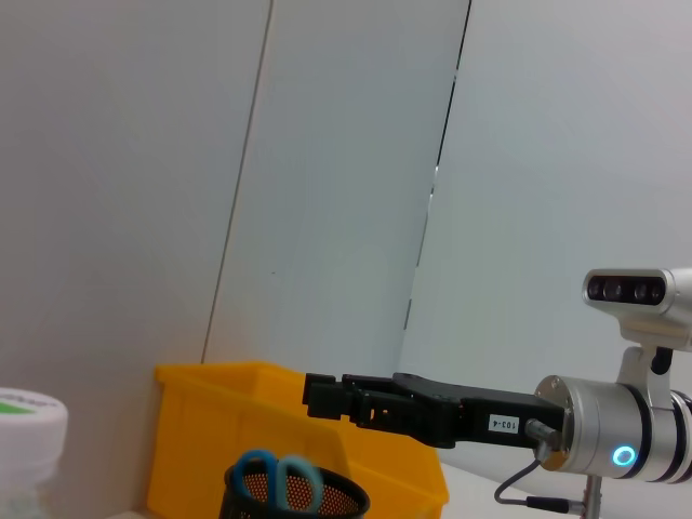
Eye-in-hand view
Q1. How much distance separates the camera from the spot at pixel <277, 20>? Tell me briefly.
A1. Somewhere near 57.9 cm.

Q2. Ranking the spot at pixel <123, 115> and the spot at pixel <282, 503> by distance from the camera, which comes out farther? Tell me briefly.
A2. The spot at pixel <123, 115> is the farther one.

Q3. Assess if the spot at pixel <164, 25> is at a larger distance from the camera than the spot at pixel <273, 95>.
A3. Nope

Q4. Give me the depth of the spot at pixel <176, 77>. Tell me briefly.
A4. Its depth is about 49.8 cm.

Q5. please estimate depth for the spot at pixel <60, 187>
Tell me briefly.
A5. 43.5 cm from the camera.

